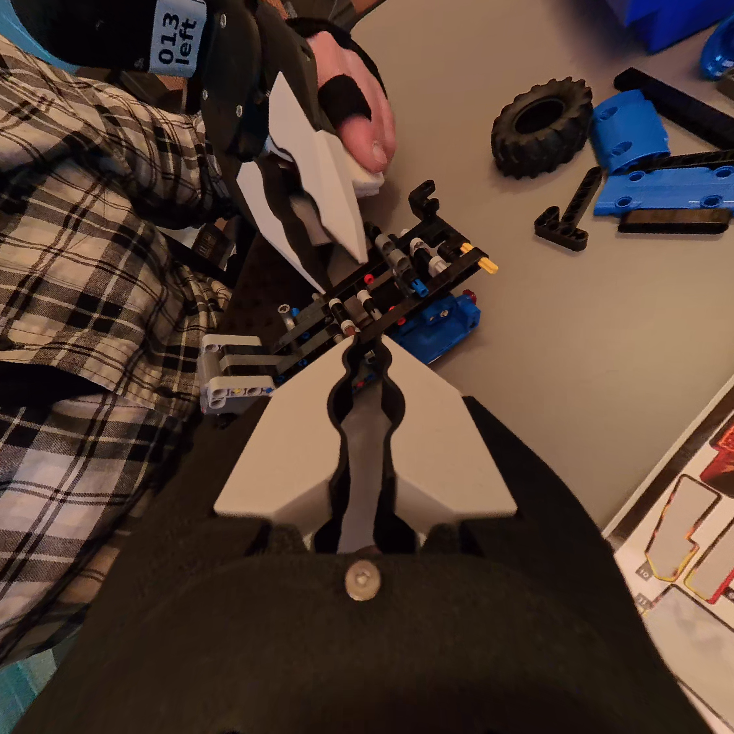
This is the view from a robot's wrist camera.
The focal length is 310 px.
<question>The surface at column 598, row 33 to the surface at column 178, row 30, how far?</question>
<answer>11 inches.</answer>
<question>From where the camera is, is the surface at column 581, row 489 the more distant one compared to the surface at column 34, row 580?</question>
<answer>No.</answer>
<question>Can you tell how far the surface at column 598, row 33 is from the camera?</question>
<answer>9 inches.</answer>
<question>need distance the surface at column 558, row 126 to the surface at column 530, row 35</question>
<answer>6 inches.</answer>
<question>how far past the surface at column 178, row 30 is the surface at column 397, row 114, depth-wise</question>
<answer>6 inches.</answer>
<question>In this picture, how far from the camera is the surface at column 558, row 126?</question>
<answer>7 inches.</answer>
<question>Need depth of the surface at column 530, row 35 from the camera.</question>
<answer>10 inches.</answer>
